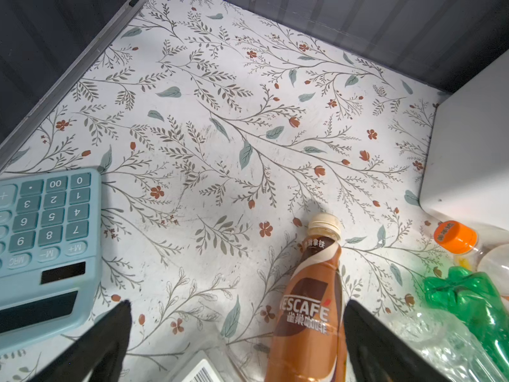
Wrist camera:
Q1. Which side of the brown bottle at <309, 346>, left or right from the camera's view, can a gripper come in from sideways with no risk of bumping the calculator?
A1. right

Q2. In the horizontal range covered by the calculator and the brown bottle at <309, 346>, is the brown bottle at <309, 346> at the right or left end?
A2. right

